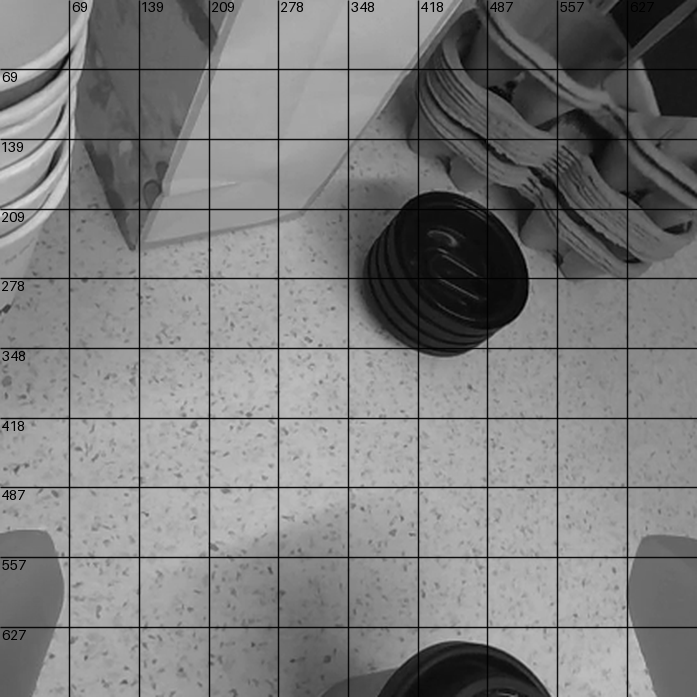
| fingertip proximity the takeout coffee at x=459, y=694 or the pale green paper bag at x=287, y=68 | The takeout coffee |
